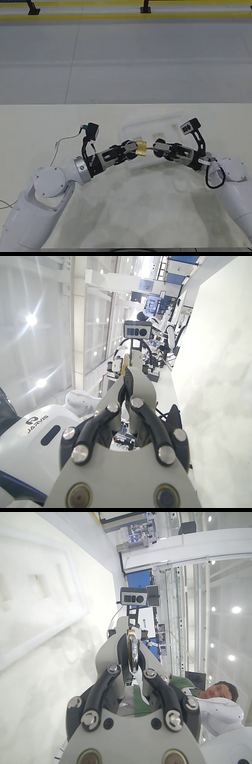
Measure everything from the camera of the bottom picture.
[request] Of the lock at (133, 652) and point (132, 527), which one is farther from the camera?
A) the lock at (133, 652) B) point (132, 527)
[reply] B
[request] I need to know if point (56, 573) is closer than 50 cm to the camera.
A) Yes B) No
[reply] A
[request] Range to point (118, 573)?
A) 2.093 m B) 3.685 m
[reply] B
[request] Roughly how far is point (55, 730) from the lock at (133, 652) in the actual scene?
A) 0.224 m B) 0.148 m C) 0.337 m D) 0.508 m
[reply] C
